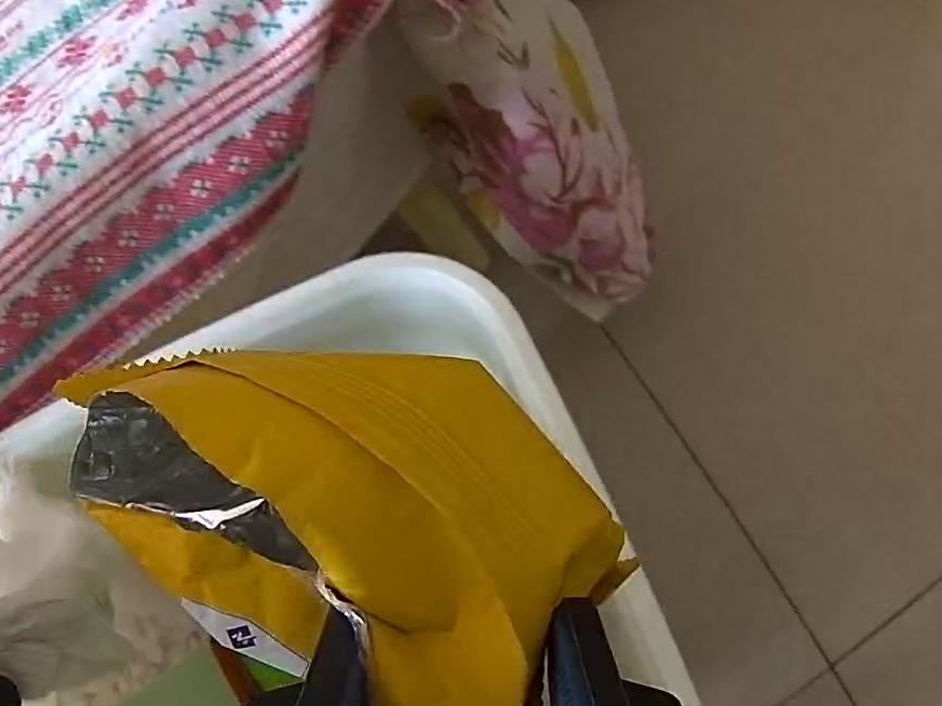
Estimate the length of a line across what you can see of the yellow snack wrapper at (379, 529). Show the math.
Actual span ≈ 4.6 cm
Edge pixels: (268, 631), (517, 404)
Span in the image = √((517 − 268)² + (631 − 404)²) = 337 px
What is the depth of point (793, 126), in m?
0.565
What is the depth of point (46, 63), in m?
0.255
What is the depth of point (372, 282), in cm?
26.2
